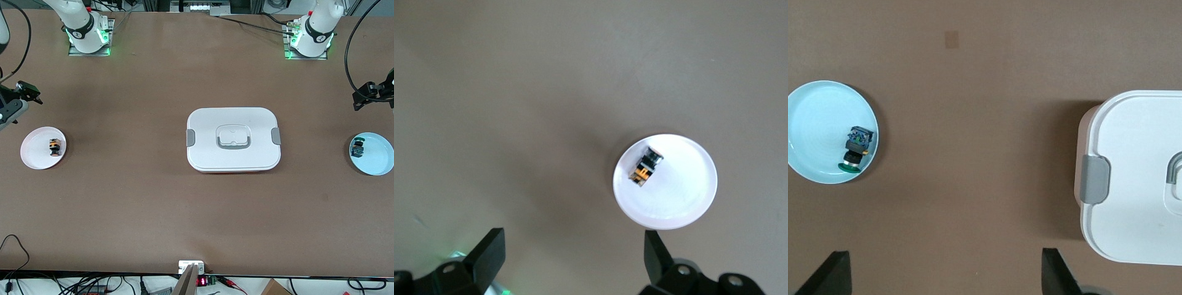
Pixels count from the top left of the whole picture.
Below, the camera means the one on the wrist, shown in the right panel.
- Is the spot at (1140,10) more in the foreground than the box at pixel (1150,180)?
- no
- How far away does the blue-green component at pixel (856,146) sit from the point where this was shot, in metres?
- 0.549m
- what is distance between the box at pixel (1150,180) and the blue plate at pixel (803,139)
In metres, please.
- 0.570m
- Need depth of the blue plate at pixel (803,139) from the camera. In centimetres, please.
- 57.4cm
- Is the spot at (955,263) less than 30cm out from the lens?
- no
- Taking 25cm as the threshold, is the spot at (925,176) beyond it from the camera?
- yes
